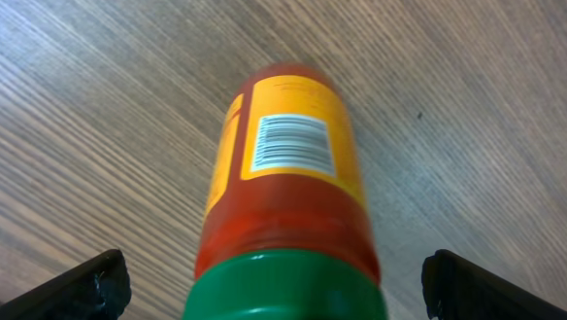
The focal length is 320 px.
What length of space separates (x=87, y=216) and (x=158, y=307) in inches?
4.13

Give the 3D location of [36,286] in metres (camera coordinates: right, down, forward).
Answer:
(-0.215, 0.110, 0.270)

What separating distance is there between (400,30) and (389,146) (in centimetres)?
6.9

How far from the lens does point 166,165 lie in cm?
21.1

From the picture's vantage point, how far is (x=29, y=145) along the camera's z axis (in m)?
0.21

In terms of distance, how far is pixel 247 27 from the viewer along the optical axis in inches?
6.72

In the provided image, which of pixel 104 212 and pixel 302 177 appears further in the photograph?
pixel 104 212

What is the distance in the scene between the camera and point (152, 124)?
198 mm

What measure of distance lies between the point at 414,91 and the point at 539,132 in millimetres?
86

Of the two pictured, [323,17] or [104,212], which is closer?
[323,17]

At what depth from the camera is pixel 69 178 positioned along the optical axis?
21.7 cm

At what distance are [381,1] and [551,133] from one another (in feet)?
0.45

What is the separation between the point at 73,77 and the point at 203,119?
0.263 feet

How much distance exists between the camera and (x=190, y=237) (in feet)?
0.78

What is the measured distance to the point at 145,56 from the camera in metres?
0.18

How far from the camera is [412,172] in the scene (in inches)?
8.23

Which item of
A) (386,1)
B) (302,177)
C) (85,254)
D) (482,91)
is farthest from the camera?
(85,254)

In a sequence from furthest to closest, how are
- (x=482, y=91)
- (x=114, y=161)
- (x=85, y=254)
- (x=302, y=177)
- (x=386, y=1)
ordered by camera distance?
(x=85, y=254)
(x=114, y=161)
(x=482, y=91)
(x=386, y=1)
(x=302, y=177)

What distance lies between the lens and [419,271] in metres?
0.25

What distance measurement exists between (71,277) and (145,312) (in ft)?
0.80

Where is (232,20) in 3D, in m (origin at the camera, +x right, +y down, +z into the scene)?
(-0.028, -0.075, 0.169)

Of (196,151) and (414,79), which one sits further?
(196,151)

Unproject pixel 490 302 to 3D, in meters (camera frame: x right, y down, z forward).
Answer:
(0.046, 0.032, 0.070)
